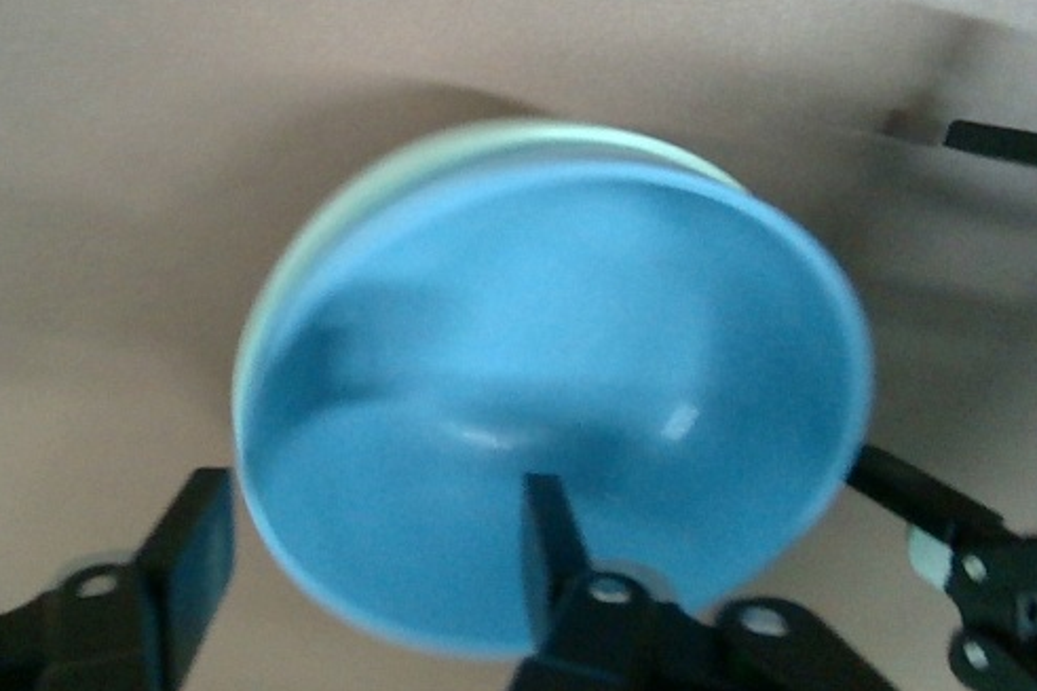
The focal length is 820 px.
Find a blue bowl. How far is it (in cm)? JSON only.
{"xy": [569, 301], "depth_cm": 22.8}
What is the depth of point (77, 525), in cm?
27.5
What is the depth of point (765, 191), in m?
0.229
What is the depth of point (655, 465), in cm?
23.1
